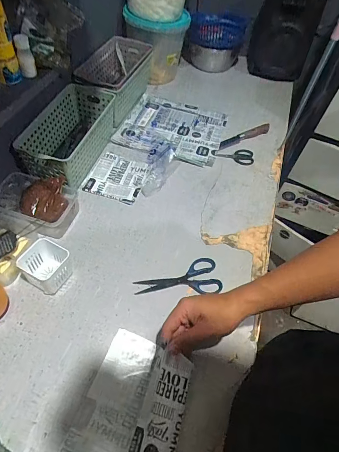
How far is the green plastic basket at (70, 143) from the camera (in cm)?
78.1
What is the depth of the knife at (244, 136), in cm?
93.8
